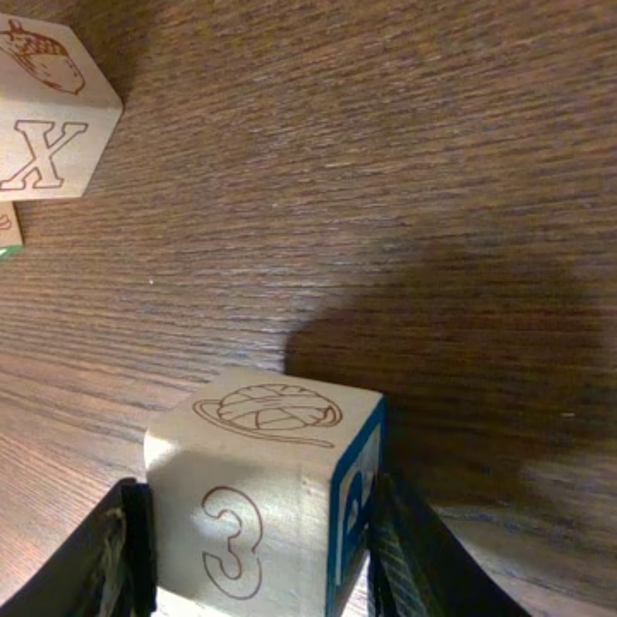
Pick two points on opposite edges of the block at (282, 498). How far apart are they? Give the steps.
Actual size ≈ 3.6 cm
Edges: (147, 477), (367, 512)
Size in the image = √((367 - 147)² + (512 - 477)²) = 223 px
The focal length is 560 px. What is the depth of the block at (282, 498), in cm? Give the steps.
Depth = focal length × actual size / size in the image = 560 × 3.6 / 223 = 9.0 cm
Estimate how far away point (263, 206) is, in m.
0.108
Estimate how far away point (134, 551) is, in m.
0.089
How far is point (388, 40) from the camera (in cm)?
8.6
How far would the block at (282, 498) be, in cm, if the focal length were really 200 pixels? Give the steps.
Depth = focal length × actual size / size in the image = 200 × 3.6 / 223 = 3.2 cm
